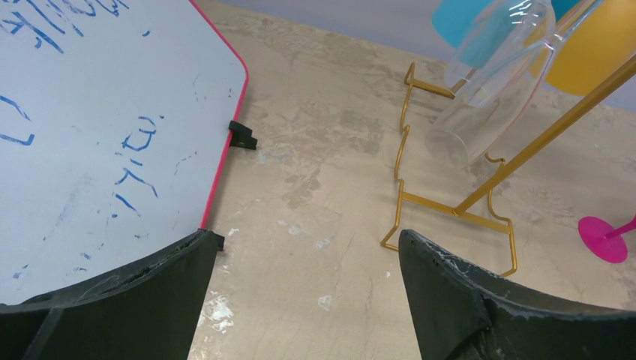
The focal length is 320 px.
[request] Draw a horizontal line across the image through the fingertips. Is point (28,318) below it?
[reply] Yes.
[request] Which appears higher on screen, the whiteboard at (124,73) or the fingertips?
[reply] The whiteboard at (124,73).
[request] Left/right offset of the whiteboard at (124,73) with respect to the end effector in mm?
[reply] 178 mm left.
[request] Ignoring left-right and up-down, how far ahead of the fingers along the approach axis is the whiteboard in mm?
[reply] 197 mm.
